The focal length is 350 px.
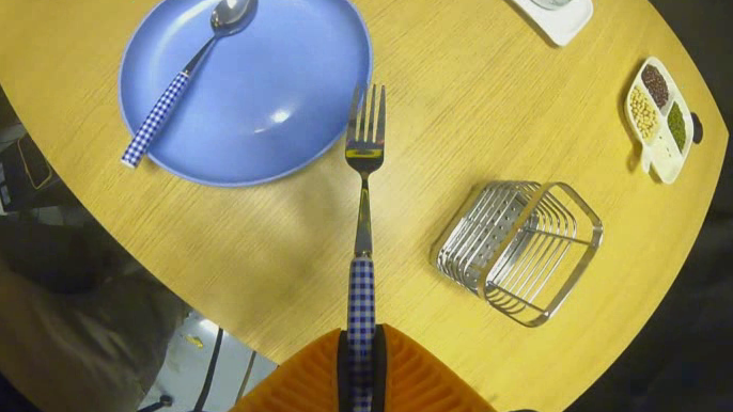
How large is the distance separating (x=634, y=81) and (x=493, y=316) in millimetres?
368

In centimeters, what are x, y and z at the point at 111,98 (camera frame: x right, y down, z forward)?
(-23.0, -10.9, 24.0)

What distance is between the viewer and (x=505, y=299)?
32.2 centimetres

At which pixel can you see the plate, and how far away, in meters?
[293,76], 0.263 meters

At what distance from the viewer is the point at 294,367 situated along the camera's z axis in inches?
4.16

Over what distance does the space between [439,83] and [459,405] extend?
286 millimetres

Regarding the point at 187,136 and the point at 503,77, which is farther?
the point at 503,77

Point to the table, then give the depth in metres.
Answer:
(465, 86), 0.296 metres

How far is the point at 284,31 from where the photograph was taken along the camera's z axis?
25.7 cm

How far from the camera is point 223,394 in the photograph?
3.443 ft

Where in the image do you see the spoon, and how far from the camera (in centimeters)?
(168,100), 22.2 centimeters

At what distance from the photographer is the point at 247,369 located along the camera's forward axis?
1.062 m

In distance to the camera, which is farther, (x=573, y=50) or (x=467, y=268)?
(x=573, y=50)

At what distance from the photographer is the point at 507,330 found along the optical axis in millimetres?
326

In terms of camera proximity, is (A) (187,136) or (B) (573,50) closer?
(A) (187,136)

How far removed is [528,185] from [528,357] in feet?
0.803

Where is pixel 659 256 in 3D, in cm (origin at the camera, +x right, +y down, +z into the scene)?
(41.8, 8.7, 36.5)

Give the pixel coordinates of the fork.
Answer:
[363,224]

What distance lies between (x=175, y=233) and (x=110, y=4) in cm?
28.7

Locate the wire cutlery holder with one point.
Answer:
(519, 249)

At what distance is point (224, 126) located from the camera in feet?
0.841

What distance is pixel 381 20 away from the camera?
0.912 ft
